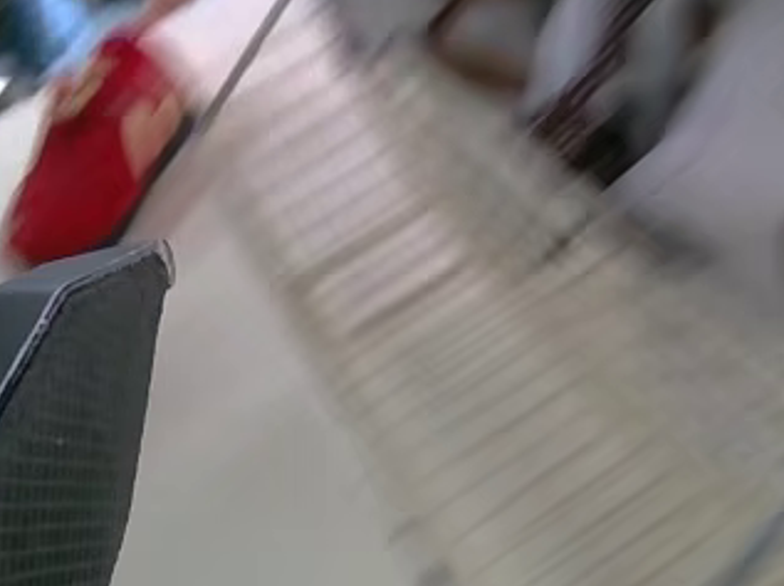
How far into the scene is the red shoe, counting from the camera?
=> 53.4 centimetres
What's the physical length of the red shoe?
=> 13.6 centimetres
